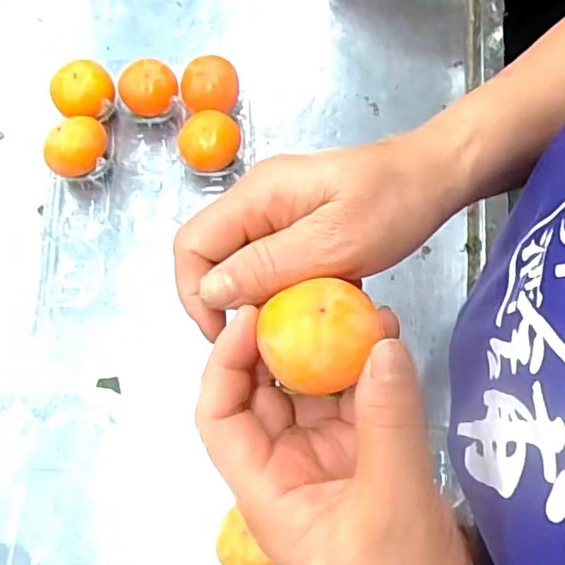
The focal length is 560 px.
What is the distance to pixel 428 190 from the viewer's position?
0.742 feet

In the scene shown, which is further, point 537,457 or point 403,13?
point 403,13

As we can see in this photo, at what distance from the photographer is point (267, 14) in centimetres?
52.2

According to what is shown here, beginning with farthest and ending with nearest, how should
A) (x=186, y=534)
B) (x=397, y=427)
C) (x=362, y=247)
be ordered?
(x=186, y=534) > (x=362, y=247) > (x=397, y=427)

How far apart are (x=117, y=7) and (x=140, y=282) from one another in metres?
0.282

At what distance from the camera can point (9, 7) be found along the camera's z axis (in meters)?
0.523

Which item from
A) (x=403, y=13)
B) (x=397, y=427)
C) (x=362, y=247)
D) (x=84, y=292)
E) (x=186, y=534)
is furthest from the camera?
(x=403, y=13)

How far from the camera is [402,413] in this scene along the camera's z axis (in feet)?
0.623

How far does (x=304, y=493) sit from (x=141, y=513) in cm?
22.5

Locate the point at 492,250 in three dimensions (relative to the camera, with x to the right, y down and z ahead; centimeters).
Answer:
(11.2, -1.7, 29.8)

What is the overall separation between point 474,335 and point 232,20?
390mm

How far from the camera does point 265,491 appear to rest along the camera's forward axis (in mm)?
197

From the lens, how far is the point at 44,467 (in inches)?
15.22

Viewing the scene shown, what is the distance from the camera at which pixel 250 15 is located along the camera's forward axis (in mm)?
519

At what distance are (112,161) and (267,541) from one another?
1.107 ft

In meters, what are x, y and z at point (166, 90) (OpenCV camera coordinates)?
(-0.094, -0.156, 0.453)

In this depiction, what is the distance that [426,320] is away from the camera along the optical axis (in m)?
0.414

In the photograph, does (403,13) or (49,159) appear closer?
(49,159)

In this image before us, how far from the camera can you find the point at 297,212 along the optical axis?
222 mm

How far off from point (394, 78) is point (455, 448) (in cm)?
35.2

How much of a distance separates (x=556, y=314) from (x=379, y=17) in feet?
1.366

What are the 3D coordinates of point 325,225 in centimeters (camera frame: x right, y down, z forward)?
(1.7, -2.2, 21.7)

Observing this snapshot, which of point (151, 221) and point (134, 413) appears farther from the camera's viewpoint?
point (151, 221)
